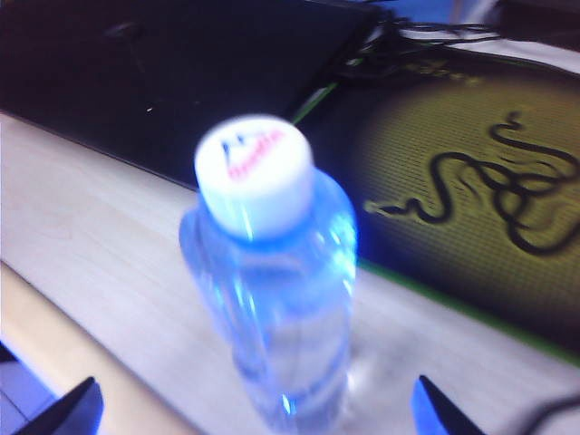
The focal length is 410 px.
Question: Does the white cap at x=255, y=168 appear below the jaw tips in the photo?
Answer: No.

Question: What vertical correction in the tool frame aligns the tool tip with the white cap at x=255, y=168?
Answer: 4 cm up.

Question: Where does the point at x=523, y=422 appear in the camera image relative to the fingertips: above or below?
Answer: Below.

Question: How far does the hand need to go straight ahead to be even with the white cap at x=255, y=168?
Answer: 3 cm.

